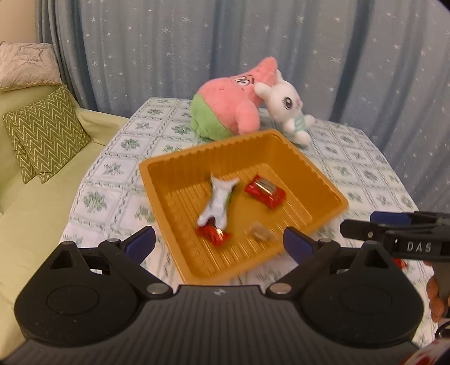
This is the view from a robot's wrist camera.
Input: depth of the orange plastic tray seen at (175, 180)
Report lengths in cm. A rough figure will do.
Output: Around 35 cm
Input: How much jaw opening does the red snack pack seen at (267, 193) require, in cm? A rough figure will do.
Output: Around 4 cm
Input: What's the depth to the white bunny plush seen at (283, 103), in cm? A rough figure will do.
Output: Around 43 cm
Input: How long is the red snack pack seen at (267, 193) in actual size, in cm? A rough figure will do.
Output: Around 6 cm
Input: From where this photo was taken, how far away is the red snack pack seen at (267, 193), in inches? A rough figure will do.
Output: Around 13 in
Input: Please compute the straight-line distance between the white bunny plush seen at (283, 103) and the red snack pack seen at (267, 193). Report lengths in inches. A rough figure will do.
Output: Around 9 in
